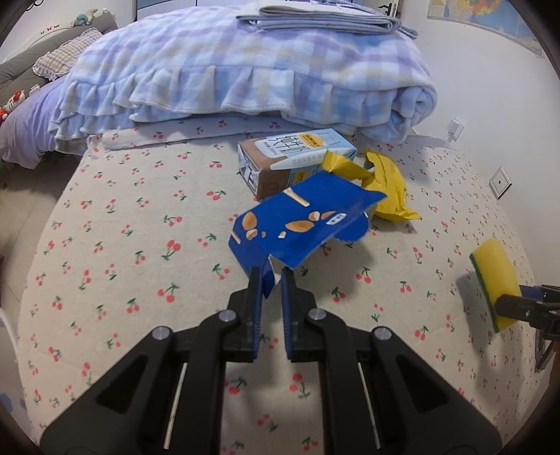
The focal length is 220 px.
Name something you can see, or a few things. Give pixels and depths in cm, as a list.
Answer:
- crumpled yellow wrapper [389,189]: 20.3 cm
- flattened blue snack box [298,224]: 13.1 cm
- cherry-print bed sheet [139,217]: 16.8 cm
- folded blue plaid blanket [244,70]: 19.5 cm

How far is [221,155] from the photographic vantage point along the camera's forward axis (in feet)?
0.756

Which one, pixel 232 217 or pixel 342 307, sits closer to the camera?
pixel 342 307

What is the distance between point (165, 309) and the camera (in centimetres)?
12.6

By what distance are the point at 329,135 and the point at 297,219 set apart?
136 mm

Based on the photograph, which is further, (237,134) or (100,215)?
(237,134)

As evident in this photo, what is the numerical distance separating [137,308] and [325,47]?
12.51 inches

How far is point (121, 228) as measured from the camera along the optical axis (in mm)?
159

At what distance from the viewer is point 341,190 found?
14.7cm

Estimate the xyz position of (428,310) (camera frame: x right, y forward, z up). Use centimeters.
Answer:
(14.0, 14.1, -8.0)

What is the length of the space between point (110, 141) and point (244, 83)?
0.195 m

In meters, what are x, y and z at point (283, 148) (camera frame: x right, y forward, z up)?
(0.011, 0.191, 0.066)

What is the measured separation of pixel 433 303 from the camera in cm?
14.5

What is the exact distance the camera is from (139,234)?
15.8cm

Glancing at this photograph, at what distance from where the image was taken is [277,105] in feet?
0.653

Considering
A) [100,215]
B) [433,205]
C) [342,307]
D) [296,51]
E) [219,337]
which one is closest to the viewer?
[219,337]

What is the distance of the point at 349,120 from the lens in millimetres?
241

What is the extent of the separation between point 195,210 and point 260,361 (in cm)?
13.1
